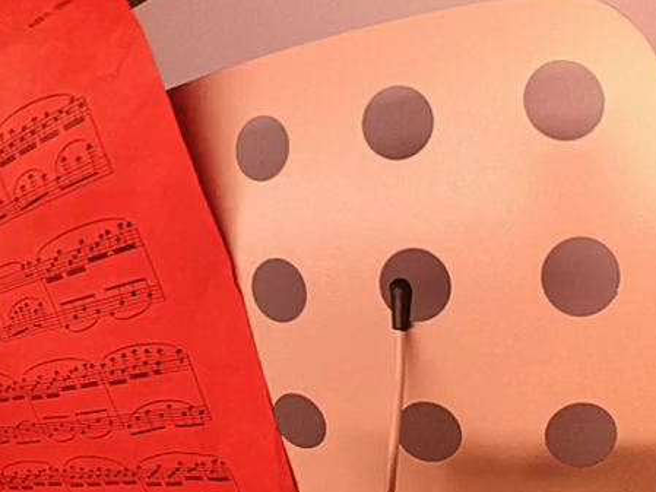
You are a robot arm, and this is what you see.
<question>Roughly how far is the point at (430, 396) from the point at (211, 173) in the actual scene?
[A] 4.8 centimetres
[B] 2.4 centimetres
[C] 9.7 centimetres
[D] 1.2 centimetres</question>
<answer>[C]</answer>
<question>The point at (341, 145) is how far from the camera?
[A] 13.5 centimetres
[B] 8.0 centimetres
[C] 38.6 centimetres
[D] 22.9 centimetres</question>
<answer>[A]</answer>
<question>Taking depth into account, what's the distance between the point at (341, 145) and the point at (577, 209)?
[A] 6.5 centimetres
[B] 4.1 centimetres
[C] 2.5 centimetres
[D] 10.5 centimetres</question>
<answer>[A]</answer>
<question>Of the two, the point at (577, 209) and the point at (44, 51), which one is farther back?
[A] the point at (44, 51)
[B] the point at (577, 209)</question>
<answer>[A]</answer>
